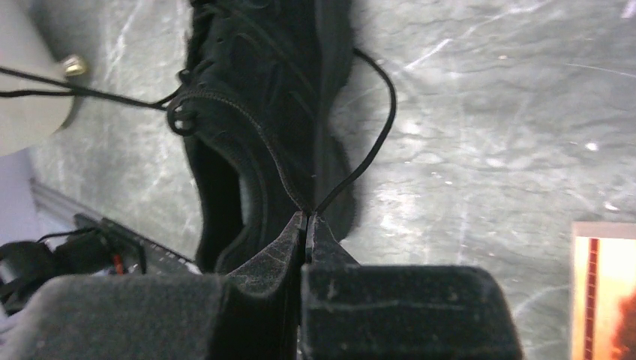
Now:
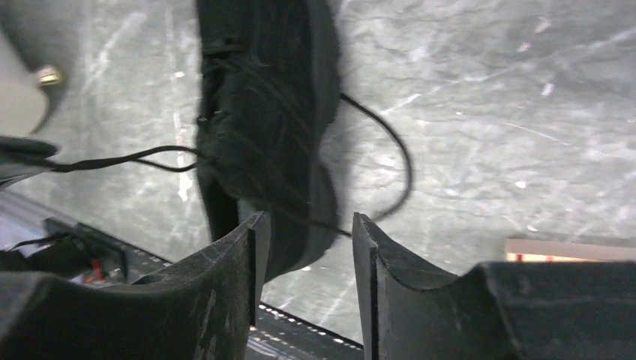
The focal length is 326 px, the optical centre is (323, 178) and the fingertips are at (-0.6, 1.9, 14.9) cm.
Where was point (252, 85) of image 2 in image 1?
[241, 30]
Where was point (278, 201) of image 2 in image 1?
[273, 170]
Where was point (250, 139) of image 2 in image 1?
[238, 92]
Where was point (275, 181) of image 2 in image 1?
[269, 145]
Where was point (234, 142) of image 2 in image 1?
[217, 94]
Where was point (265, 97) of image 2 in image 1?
[256, 44]
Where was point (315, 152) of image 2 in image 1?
[323, 118]
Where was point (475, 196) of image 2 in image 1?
[528, 165]
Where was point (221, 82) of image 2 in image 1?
[208, 30]
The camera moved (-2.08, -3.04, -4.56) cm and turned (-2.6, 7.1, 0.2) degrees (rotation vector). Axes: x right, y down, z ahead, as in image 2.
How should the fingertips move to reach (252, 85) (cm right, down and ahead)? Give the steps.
Match in image 1: (241, 30)
Lens distortion: small
Corrected for the turn = (241, 30) rotated by (2.6, -7.1, -0.2) degrees = (193, 6)
Disparity in y = 6 − 85 = -79 px
Pixels from centre = 6 − 178 = -172 px
Depth = (focal length × move down − pixels from centre × move ahead) ÷ disparity = (326 × (-3.04) − (-172) × (-4.56)) ÷ (-79) = (-991.04 − 784.32) ÷ (-79) = -1775.36 ÷ (-79) = 22.5 cm
Right of the camera = (x − centre x) × depth ÷ focal length = (252 − 323) × 22.5 ÷ 326 = -4.9 cm
Down from the camera = (y − centre y) × depth ÷ focal length = (85 − 178) × 22.5 ÷ 326 = -6.4 cm
Offset = (right, down, depth) − fingertips = (-4.9, -6.4, 22.5) − (-0.6, 1.9, 14.9) = (-4.3, -8.3, 7.6) cm
Between the fingers? no
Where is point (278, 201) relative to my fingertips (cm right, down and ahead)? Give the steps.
Match in image 1: (273, 170)
Lens distortion: small
Corrected for the turn = (273, 170) rotated by (2.6, -7.1, -0.2) degrees = (230, 155)
Disparity in x = 230 − 278 = -48 px
Pixels from centre = 230 − 323 = -93 px
Depth = (focal length × move right − pixels from centre × move ahead) ÷ disparity = (326 × (-2.08) − (-93) × (-4.56)) ÷ (-48) = (-678.08 − 424.08) ÷ (-48) = -1102.16 ÷ (-48) = 23.0 cm
Right of the camera = (x − centre x) × depth ÷ focal length = (278 − 323) × 23.0 ÷ 326 = -3.2 cm
Down from the camera = (y − centre y) × depth ÷ focal length = (201 − 178) × 23.0 ÷ 326 = 1.6 cm
Offset = (right, down, depth) − fingertips = (-3.2, 1.6, 23.0) − (-0.6, 1.9, 14.9) = (-2.6, -0.3, 8.1) cm
Between the fingers? no
